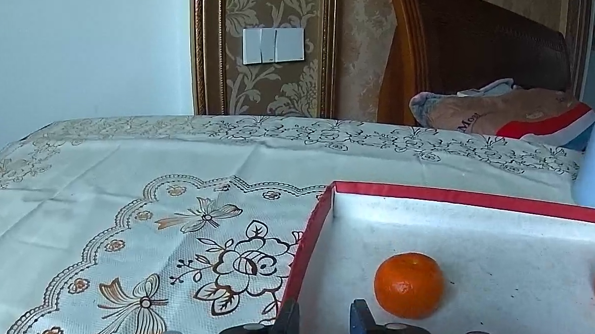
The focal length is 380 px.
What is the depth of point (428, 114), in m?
1.077
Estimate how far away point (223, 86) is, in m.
0.851
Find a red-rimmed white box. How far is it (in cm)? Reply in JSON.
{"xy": [519, 264], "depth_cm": 27.5}
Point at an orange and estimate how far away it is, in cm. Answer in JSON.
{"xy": [410, 282], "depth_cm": 21.5}
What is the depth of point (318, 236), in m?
0.272
